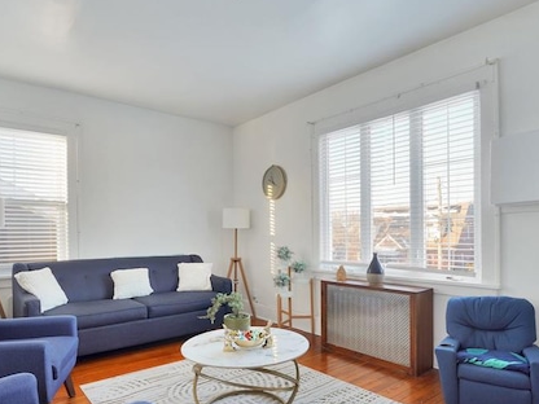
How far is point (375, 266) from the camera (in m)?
3.56
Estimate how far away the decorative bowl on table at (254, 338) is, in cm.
243.1
